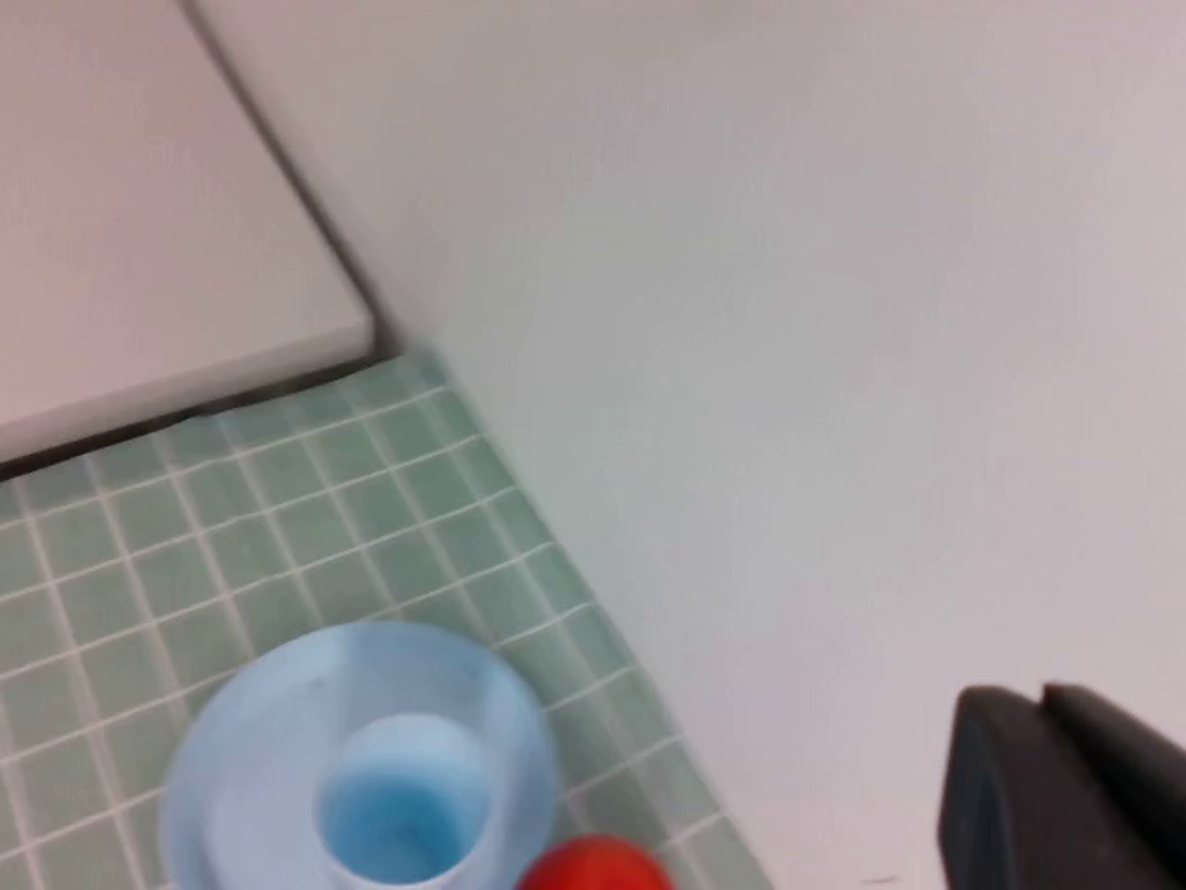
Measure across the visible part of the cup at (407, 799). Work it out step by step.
Physical size ~ 8.2 cm
Edges: (339, 756), (476, 842)
Size in the image = sqrt((476 - 339)**2 + (842 - 756)**2) = 162 px
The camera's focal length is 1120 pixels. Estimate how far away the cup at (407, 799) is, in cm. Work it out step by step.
Distance = focal length * physical size / size in the image = 1120 * 8.2 / 162 = 56.7 cm
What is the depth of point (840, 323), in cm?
39.0
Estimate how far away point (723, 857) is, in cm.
59.0
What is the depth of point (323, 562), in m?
0.675
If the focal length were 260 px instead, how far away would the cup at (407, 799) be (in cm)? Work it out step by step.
Distance = focal length * physical size / size in the image = 260 * 8.2 / 162 = 13.2 cm
